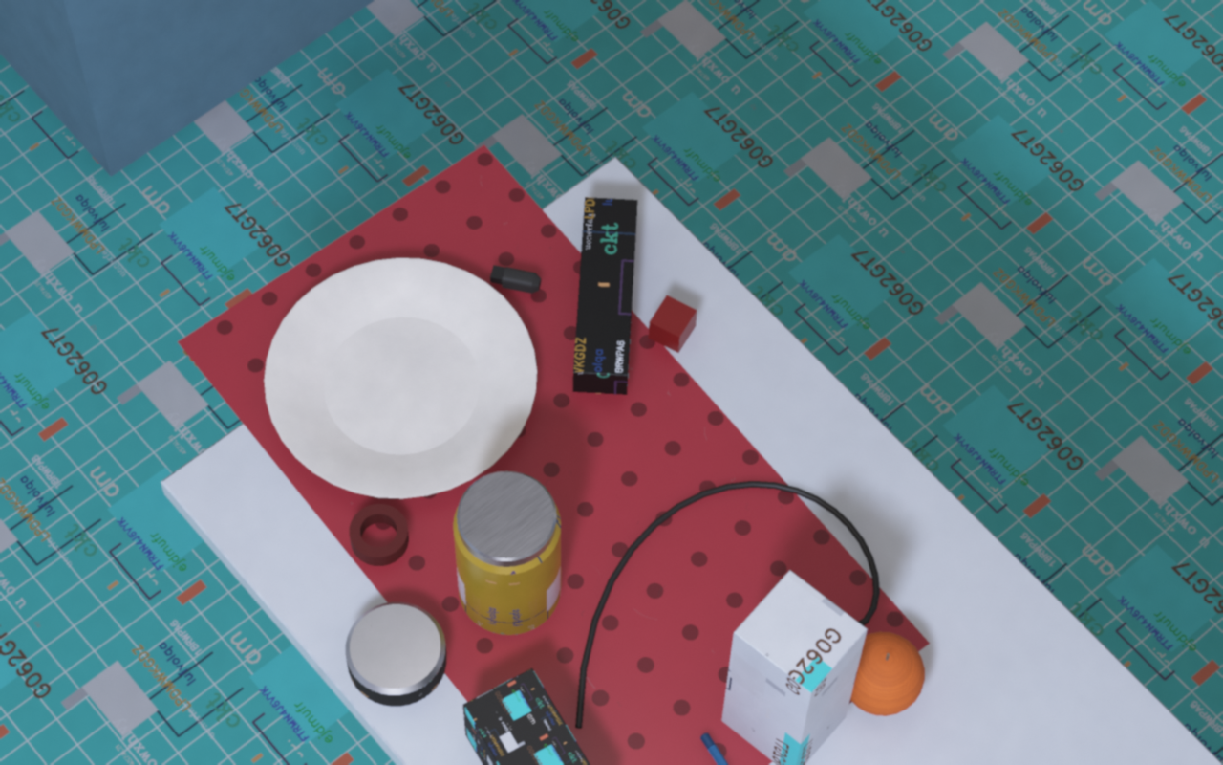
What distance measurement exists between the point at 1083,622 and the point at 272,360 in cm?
126.3

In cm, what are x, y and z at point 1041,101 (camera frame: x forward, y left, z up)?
(372.8, -57.1, 37.2)

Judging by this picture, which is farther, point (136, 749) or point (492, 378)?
point (136, 749)

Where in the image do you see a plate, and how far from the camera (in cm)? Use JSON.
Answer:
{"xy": [400, 378], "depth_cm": 253.2}

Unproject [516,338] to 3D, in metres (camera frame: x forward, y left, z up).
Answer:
(2.535, 0.086, 0.039)

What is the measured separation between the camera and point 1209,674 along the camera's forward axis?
3.350 meters

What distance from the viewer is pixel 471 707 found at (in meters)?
2.313

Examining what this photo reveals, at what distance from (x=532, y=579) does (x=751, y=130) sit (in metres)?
1.483

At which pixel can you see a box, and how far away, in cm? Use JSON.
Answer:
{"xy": [792, 671], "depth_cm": 220.0}

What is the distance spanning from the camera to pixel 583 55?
12.310 ft

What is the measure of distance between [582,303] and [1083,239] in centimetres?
127.5

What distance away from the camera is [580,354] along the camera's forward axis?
2507 mm

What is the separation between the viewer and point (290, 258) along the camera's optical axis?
3.600 m

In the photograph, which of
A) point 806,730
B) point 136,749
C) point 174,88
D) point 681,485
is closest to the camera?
point 806,730

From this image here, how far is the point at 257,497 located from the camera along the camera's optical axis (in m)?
2.479

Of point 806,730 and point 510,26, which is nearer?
point 806,730

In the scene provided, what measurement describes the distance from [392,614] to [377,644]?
3.0 centimetres

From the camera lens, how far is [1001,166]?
3680 mm

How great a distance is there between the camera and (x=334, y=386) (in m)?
2.527
